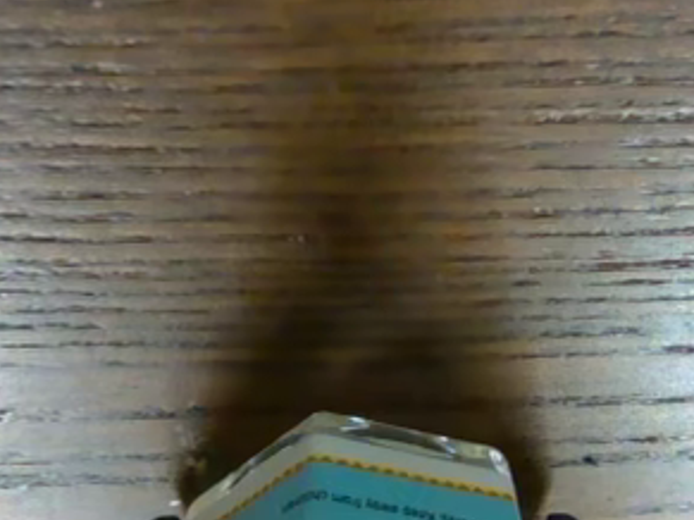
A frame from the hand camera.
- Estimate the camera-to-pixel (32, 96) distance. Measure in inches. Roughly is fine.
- 3 in.
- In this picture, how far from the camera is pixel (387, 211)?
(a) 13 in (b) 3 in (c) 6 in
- (b) 3 in
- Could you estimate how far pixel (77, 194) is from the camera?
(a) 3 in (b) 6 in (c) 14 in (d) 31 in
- (a) 3 in
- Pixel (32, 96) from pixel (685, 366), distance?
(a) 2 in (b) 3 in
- (b) 3 in
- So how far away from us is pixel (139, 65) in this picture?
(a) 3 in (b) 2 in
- (a) 3 in
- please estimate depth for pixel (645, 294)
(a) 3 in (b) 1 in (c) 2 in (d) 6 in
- (a) 3 in
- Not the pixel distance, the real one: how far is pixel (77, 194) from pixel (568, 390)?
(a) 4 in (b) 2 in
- (b) 2 in
